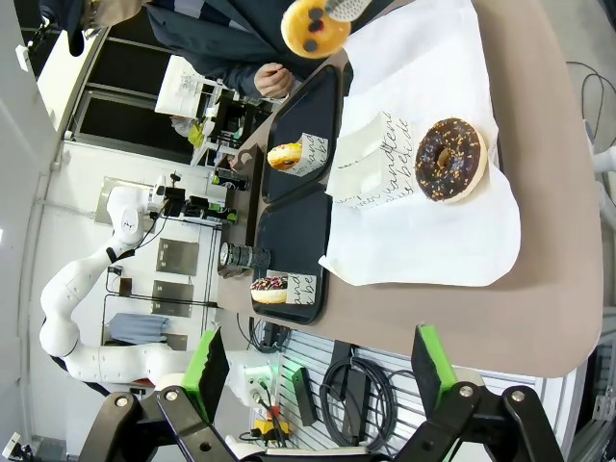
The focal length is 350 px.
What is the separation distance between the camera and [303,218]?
2.268ft

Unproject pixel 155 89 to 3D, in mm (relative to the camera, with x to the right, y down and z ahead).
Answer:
(-1461, -1516, 3051)

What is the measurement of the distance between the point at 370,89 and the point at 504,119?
0.839ft

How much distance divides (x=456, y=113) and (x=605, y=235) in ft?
0.746

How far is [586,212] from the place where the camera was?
240mm

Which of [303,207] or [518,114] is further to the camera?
[303,207]

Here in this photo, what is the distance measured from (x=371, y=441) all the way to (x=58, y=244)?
126.60 inches

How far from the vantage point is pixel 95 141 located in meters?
2.829

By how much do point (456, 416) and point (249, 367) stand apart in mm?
1019

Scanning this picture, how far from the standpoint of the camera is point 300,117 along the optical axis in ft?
2.556

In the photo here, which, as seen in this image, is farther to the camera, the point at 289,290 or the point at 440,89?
the point at 289,290

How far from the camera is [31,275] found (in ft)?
8.307

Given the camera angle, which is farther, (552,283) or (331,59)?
(331,59)

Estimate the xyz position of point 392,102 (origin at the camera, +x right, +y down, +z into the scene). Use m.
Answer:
(0.131, -0.205, 0.477)

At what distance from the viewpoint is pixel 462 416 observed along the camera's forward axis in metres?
0.079

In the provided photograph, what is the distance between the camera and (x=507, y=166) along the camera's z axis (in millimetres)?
325

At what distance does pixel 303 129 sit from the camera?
2.484 ft

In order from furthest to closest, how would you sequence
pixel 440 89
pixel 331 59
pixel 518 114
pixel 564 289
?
pixel 331 59 > pixel 440 89 > pixel 518 114 > pixel 564 289

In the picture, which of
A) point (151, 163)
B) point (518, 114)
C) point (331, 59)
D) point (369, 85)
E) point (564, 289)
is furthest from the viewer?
point (151, 163)

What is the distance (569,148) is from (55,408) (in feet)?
12.960

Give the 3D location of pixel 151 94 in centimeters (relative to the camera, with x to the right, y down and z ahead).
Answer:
(-148.7, -144.6, 303.2)

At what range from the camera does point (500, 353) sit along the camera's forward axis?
0.996 ft

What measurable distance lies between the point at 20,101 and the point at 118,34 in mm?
1659
